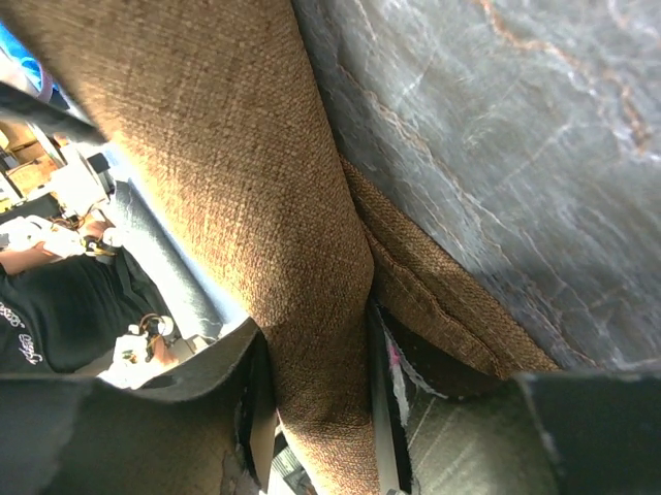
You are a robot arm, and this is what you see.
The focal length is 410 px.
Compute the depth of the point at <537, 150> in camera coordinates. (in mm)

67 mm

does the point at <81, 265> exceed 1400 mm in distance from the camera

no

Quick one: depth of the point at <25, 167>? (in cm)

290.3 cm

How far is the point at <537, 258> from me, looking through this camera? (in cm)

8.0 cm

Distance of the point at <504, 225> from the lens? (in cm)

8.2 cm

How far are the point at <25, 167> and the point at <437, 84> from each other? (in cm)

364.2 cm

